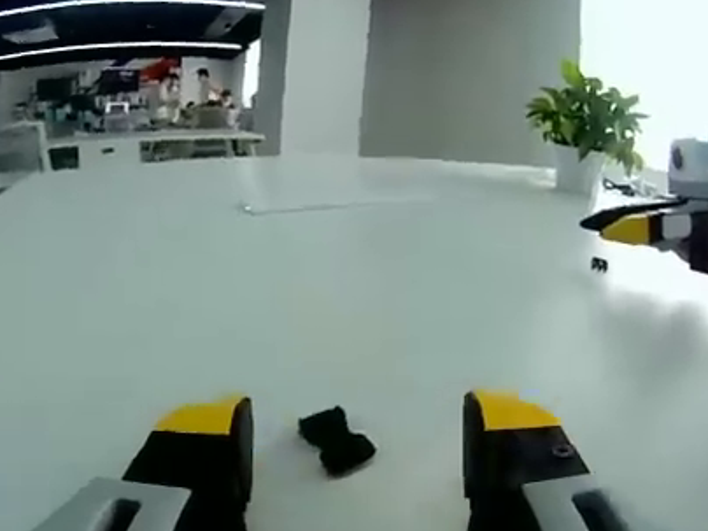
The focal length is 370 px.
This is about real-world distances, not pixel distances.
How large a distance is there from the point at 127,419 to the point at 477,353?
179mm

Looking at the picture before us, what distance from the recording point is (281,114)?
8.711 feet

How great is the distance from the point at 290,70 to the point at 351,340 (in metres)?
2.826

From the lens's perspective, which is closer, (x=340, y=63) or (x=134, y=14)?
(x=340, y=63)

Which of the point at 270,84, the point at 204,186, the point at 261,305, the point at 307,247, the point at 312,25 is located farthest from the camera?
the point at 270,84

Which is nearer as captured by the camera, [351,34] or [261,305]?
[261,305]

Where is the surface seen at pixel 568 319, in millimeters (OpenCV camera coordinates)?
(154, 43, 235)

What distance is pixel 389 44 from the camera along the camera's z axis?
3.135 meters

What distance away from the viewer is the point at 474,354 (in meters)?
0.196

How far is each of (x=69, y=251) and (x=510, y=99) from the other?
2752mm

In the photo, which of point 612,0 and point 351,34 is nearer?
point 612,0

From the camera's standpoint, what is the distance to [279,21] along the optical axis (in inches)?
97.73

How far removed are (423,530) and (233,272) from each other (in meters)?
0.220

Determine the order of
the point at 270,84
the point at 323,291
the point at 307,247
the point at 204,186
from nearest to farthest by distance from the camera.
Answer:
the point at 323,291 < the point at 307,247 < the point at 204,186 < the point at 270,84

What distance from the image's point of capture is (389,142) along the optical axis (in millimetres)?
3390

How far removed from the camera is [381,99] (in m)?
3.372

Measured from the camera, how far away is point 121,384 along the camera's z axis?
0.465ft

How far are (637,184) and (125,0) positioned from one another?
5270 millimetres

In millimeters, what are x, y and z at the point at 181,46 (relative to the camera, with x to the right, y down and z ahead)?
(-2540, -3144, 4311)

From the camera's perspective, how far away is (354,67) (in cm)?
278.9

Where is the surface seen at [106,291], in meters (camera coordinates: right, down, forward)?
(-0.168, 0.022, 0.212)

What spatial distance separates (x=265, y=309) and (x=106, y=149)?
2.225 meters

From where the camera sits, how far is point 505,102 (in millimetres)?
2357
